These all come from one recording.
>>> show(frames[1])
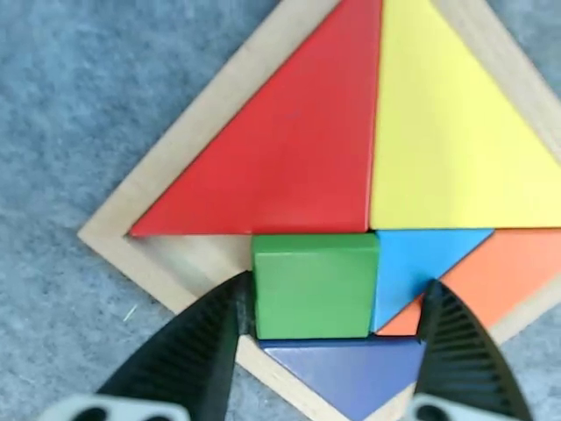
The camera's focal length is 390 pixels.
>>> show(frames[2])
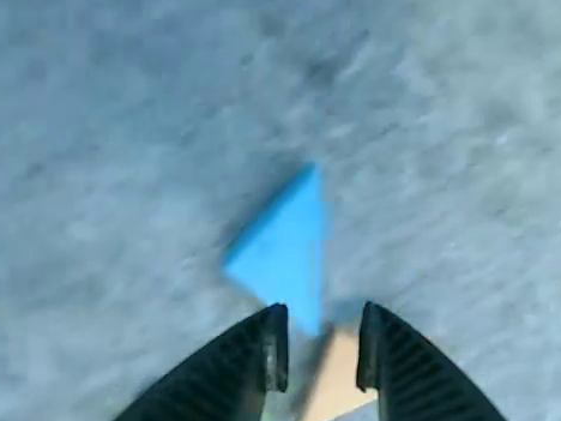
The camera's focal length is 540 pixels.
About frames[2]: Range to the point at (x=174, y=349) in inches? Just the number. 5.9
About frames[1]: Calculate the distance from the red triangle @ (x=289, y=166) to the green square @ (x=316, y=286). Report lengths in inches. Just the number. 1.4
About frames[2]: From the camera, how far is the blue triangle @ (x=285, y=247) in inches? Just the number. 5.4
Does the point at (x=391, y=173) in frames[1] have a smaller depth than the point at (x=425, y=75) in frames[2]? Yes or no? yes
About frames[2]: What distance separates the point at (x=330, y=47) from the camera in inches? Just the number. 5.3
